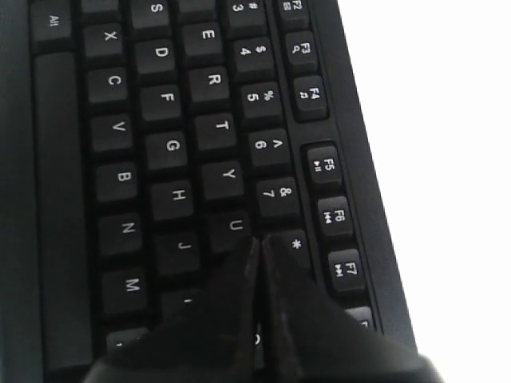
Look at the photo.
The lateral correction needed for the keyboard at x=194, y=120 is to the left.
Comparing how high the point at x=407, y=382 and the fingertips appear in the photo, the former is lower.
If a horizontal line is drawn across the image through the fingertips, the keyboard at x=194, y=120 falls above it.
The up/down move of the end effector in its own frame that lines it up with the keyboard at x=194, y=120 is 41 mm up.
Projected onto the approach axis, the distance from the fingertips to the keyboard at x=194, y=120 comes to 46 mm.
